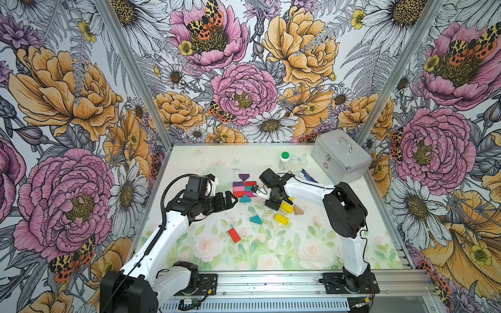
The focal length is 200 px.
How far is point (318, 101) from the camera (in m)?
1.050
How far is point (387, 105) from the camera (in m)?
1.019
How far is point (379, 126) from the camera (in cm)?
108.4
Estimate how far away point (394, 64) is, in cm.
90.5
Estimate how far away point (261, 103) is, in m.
1.062
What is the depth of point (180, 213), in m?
0.545
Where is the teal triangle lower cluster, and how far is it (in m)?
(244, 199), 0.974 m
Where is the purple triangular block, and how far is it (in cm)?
(243, 176), 105.9 cm
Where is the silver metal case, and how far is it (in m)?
(339, 154), 0.993 m
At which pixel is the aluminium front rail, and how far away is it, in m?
(237, 285), 0.766 m
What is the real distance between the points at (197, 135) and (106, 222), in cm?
65.7
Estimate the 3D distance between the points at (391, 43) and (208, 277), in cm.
121.8
